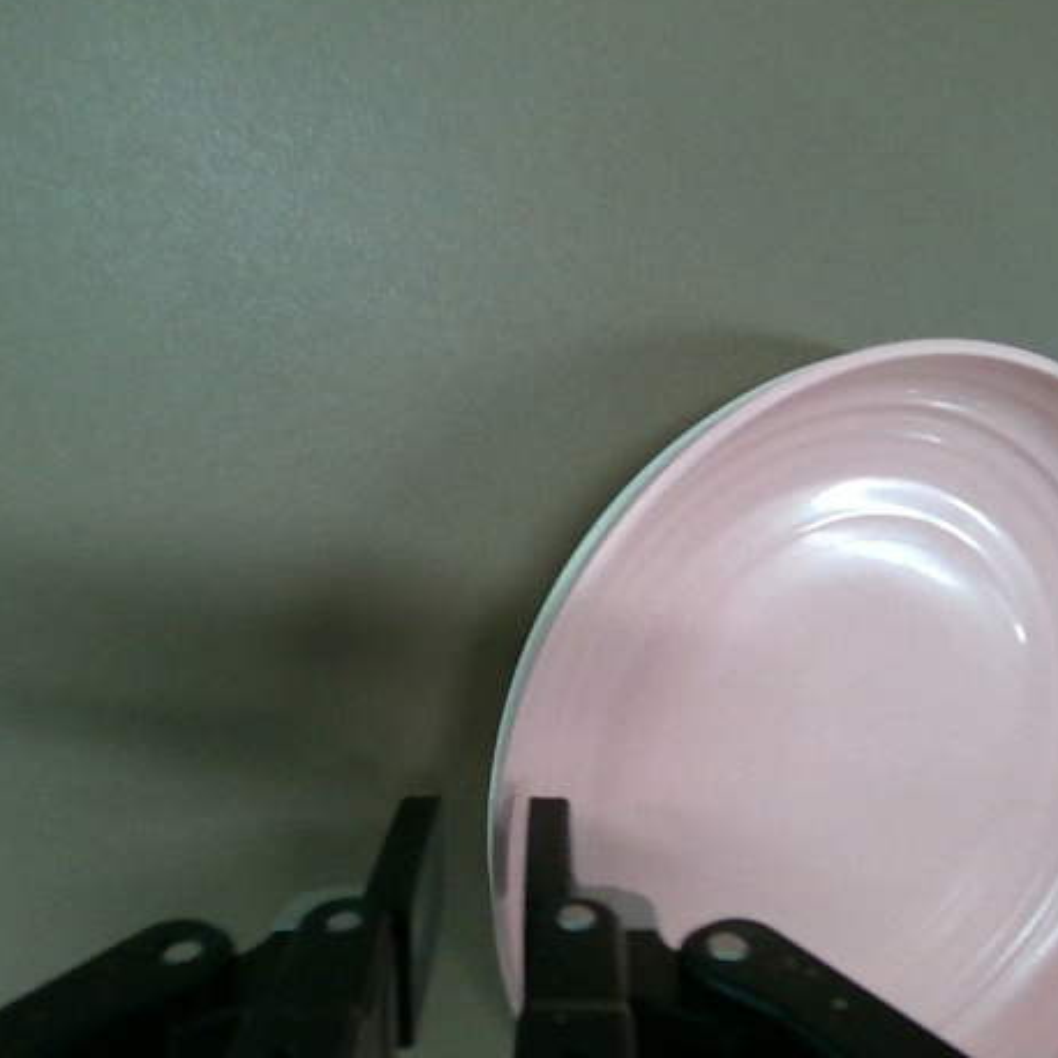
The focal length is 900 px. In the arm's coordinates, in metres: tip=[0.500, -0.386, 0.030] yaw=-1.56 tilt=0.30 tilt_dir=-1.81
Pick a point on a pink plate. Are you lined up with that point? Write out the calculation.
Pink plate: at (874, 677)
Going straight down, the gripper lands at: (446, 766)
Offset right in the image ≈ 0.105 m
Offset up in the image ≈ 0.011 m
Image right, in the arm's axes = (cos(yaw), sin(yaw)) = (cos(-1.56), sin(-1.56)) = (0.011, -1.000)
Image up, in the arm's axes = (-sin(yaw), cos(yaw)) = (1.000, 0.011)
Move = offset right × image right + offset up × image up = 0.105 × (0.011, -1.000) + 0.011 × (1.000, 0.011) = (0.012, -0.105) m
New position = tip + move = (0.500, -0.386) + (0.012, -0.105) = (0.512, -0.491) m
Distance to move = √(0.012² + (-0.105)²) = 0.106 m
Lined up (within 0.02 m)? 0.106 ≥ 0.02, so no
